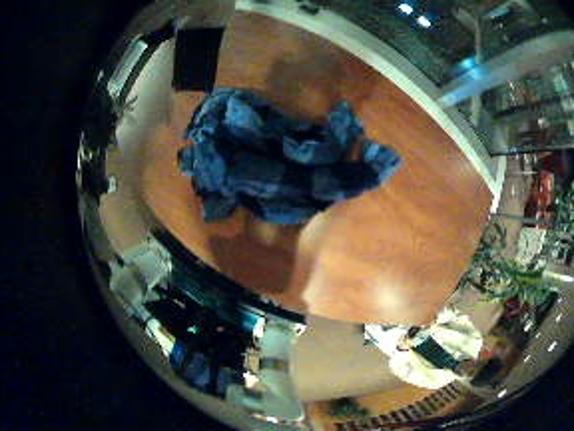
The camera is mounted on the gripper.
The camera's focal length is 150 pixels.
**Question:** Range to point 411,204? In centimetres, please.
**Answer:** 27 cm

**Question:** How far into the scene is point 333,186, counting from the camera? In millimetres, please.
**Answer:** 234 mm

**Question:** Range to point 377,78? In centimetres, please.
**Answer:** 21 cm

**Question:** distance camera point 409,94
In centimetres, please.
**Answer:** 37 cm

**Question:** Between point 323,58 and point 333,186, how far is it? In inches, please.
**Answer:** 12 in

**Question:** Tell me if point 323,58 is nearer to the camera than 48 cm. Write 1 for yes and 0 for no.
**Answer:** 1

